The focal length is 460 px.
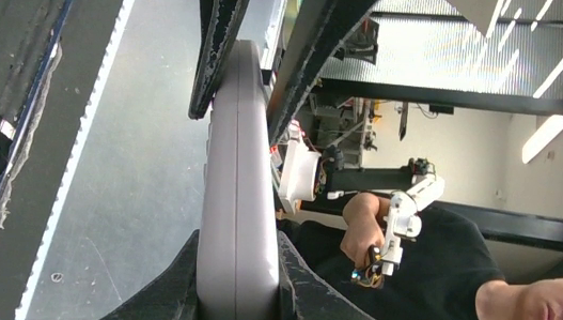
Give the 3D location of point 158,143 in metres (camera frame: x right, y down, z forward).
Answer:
(-0.127, -0.016, 0.464)

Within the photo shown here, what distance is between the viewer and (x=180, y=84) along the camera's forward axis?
496 millimetres

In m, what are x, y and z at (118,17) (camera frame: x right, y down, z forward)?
(-0.132, -0.114, 0.362)

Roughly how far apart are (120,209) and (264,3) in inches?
19.63

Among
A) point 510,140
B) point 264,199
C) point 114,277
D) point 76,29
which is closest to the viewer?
point 264,199

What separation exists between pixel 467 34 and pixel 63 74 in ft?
14.45

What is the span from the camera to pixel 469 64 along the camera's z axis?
13.766ft

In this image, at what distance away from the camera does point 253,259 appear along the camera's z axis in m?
0.09

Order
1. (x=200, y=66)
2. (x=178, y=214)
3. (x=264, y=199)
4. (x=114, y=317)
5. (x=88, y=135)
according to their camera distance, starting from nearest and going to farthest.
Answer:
(x=114, y=317) → (x=264, y=199) → (x=200, y=66) → (x=88, y=135) → (x=178, y=214)

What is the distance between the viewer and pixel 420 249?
1.05 m

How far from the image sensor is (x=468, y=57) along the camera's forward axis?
13.774ft

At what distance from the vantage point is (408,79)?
4228 millimetres

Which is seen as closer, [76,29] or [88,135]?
[76,29]

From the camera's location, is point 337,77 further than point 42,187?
Yes

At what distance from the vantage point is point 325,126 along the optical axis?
537.4 cm

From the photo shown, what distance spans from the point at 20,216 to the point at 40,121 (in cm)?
6.3

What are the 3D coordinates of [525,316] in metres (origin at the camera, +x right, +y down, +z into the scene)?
(0.483, 0.312, 0.944)

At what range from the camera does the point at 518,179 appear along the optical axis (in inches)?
168.96

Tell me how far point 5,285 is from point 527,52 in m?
4.61

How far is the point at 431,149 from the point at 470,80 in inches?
27.03

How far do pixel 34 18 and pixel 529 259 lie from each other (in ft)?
14.05

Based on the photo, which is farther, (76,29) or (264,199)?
(76,29)

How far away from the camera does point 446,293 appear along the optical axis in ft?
3.26
